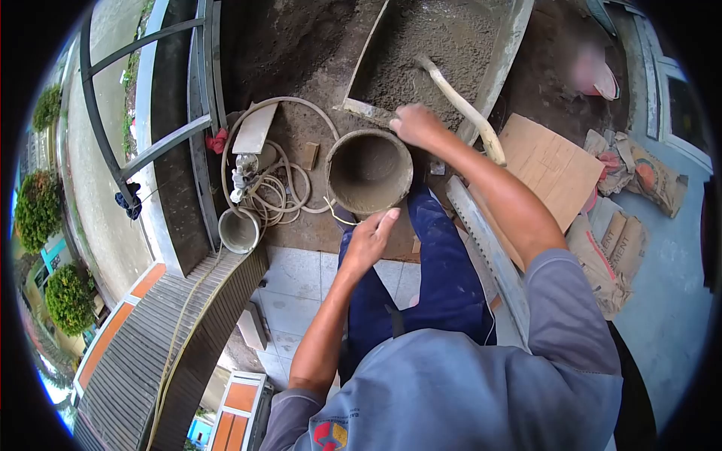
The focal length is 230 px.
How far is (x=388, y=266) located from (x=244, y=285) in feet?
2.791

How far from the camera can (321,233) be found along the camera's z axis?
1.277 meters

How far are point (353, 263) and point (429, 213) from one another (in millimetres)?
470

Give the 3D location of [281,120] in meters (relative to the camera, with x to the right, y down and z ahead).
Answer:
(-0.413, -0.552, 0.963)

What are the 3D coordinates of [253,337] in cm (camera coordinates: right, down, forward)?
(-99.4, 90.5, 169.6)

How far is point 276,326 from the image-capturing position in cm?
181.7

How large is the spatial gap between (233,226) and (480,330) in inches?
51.29

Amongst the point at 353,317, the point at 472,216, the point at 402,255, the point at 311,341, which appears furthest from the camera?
the point at 402,255

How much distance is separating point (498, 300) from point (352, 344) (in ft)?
2.159

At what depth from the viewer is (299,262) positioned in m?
1.410

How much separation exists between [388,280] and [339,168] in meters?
0.806

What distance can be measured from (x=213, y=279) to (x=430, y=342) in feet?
3.497

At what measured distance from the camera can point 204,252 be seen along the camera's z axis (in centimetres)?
105.0

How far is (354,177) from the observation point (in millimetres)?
1077

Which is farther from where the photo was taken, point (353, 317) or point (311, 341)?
point (353, 317)

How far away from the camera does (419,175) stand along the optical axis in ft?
3.305

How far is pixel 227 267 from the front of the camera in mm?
1020

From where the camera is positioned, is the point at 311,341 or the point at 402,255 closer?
the point at 311,341

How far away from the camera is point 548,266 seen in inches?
9.23

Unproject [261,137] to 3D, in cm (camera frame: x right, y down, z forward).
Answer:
(-44.6, -40.7, 83.6)

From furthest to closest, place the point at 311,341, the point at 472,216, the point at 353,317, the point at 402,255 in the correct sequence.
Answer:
the point at 402,255 → the point at 472,216 → the point at 353,317 → the point at 311,341

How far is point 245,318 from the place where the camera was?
159.8cm
